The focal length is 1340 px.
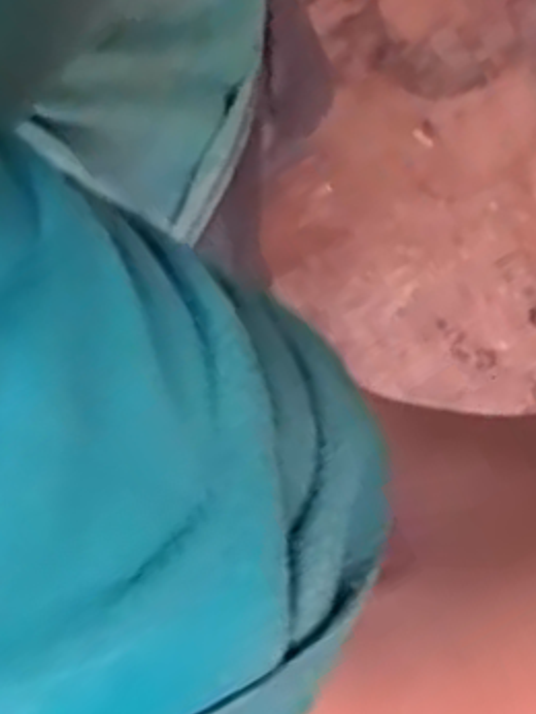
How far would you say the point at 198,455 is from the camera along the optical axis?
0.607 feet

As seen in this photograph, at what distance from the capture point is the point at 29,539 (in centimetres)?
17.6

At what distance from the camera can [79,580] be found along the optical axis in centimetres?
17.9

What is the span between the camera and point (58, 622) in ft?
0.59

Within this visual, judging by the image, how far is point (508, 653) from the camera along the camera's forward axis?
0.19m

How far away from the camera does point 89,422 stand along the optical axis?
0.18 m
